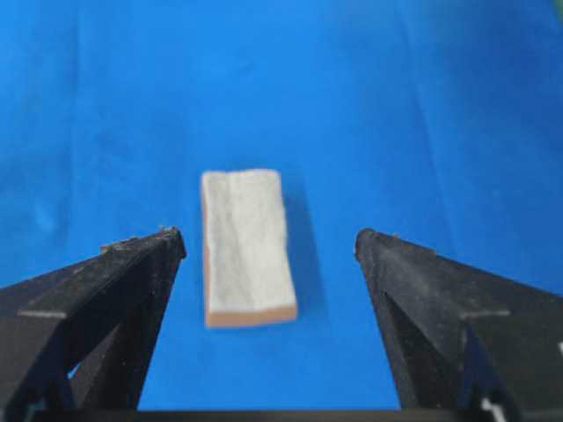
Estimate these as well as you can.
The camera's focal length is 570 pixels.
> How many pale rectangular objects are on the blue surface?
Just one
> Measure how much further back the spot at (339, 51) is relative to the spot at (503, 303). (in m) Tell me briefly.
Just about 0.431 meters.
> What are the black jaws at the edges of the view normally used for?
Grasping and holding objects
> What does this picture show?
A pale, roughly rectangular block with a tan end lies on a blue surface between two black gripper fingers.
